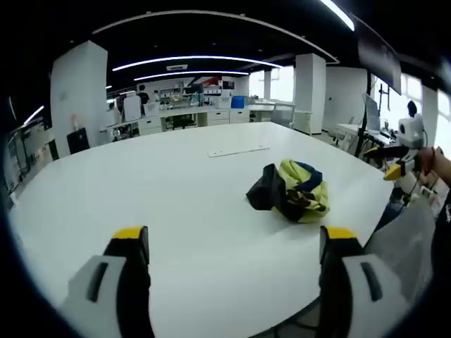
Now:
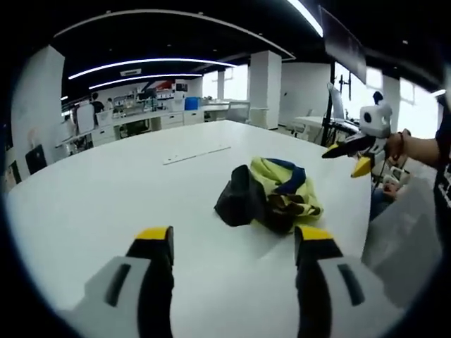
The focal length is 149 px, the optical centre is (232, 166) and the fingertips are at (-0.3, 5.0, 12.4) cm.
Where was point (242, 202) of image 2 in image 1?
[267, 192]
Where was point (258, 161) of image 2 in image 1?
[287, 163]
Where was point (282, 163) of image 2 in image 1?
[305, 166]
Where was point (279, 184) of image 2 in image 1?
[299, 183]
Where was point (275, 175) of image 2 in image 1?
[298, 176]
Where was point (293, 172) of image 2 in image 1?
[312, 175]
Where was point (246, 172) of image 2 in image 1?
[273, 169]
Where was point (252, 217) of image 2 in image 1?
[273, 205]
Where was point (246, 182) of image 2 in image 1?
[271, 177]
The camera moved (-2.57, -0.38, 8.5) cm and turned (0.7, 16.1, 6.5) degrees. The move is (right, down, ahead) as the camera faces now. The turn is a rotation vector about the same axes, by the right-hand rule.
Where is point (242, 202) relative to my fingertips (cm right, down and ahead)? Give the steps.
In image 1: (267, 192)
Lens distortion: too large to triangulate
Depth by eye ≈ 26.2 cm
Right of the camera ≈ 1.8 cm
Down from the camera ≈ 6.5 cm
From the fingertips = (right, down, depth) − fingertips = (1.8, 6.5, 26.2) − (-0.3, 5.0, 12.4) = (2.1, 1.5, 13.8) cm
If I closed now, would that point be between the fingertips? no
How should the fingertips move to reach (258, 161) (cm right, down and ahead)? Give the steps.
In image 1: (287, 163)
Lens distortion: too large to triangulate
Depth by eye ≈ 34.9 cm
Right of the camera ≈ 6.3 cm
Down from the camera ≈ -1.2 cm
From the fingertips = (right, down, depth) − fingertips = (6.3, -1.2, 34.9) − (-0.3, 5.0, 12.4) = (6.6, -6.2, 22.5) cm
If I closed now, would that point be between the fingertips? no
